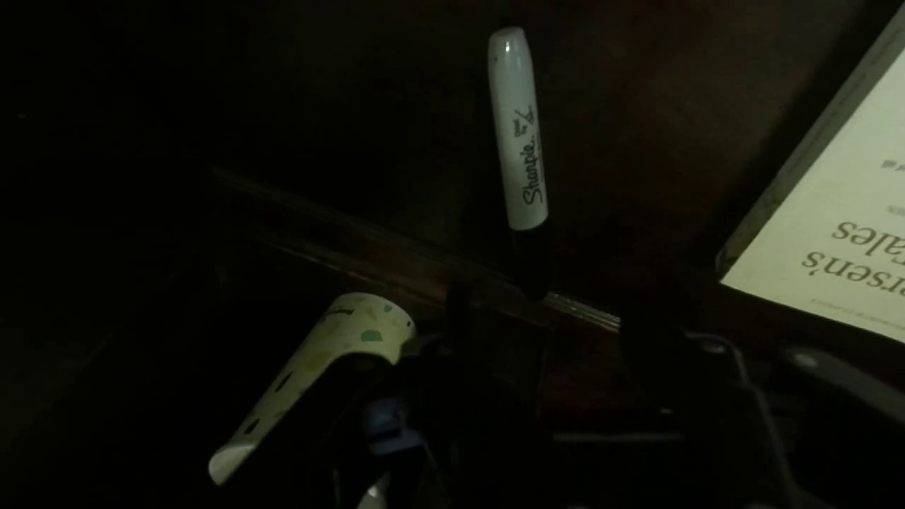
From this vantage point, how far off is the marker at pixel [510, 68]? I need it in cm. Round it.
20
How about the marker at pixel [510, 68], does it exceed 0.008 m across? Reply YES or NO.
YES.
